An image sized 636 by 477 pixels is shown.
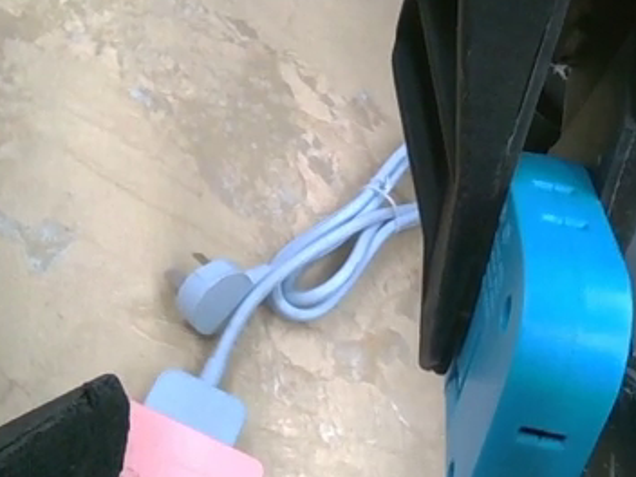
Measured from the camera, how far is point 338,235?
435 mm

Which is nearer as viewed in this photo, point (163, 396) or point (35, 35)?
point (163, 396)

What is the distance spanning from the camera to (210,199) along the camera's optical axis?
446mm

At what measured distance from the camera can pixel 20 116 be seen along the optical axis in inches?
17.00

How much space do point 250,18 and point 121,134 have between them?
138mm

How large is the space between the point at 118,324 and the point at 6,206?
0.266 ft

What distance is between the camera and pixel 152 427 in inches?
11.11

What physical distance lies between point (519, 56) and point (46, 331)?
0.309 meters

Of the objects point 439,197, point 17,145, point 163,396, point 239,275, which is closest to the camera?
point 439,197

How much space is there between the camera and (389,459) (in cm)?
40.2

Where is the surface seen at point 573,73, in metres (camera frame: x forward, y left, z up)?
(0.133, -0.045, 0.029)

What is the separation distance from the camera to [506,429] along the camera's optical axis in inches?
4.41

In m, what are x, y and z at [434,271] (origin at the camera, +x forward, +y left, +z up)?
(0.150, -0.023, -0.006)

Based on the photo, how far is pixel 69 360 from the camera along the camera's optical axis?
373mm

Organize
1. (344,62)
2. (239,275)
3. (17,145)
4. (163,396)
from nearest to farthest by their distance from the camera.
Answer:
(163,396) → (239,275) → (17,145) → (344,62)

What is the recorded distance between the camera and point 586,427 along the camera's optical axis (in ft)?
0.356

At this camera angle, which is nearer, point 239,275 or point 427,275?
point 427,275

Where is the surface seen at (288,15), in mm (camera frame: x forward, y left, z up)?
(548, 19, 155)

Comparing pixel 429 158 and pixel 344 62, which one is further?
pixel 344 62

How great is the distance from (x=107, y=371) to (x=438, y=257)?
26.6cm

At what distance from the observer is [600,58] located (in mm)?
129

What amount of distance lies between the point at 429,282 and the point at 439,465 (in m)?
0.282

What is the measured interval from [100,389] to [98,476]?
0.047 feet
